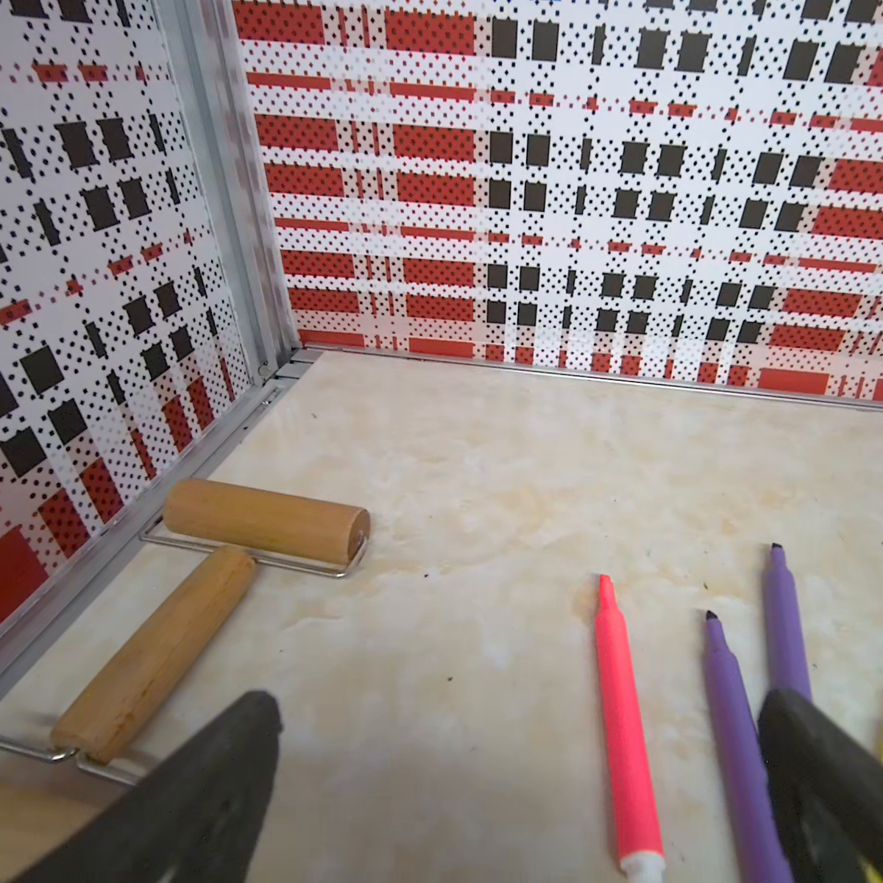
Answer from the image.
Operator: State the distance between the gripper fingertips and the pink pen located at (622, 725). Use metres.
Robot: 0.13
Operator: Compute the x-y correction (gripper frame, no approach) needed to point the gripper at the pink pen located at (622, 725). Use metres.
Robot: right 0.04 / down 0.11
